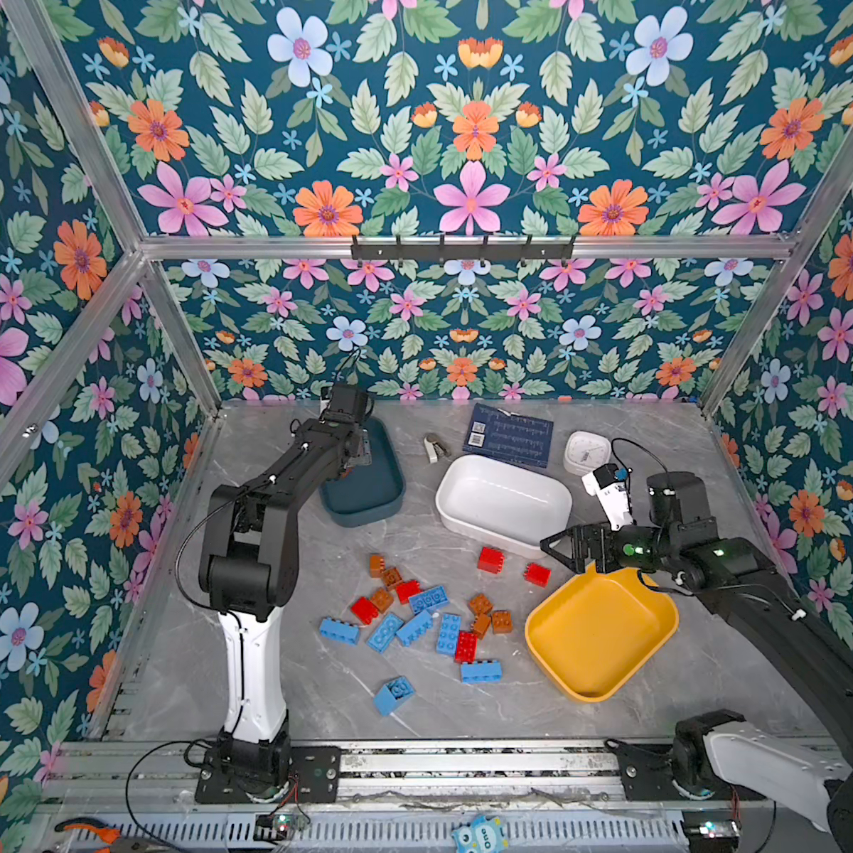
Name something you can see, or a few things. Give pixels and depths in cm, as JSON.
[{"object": "small beige metal clip", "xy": [431, 442], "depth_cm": 112.3}, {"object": "dark blue printed card", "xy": [502, 436], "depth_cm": 114.7}]
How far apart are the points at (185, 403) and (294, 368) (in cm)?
25.4
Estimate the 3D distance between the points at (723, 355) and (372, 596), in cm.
91.4
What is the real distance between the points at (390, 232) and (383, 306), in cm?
16.3
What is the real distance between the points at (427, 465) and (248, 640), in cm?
58.3
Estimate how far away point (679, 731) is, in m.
0.698
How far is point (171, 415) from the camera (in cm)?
110.5
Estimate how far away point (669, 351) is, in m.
1.149
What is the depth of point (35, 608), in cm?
74.4
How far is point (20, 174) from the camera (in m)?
0.703
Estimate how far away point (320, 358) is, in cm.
116.5
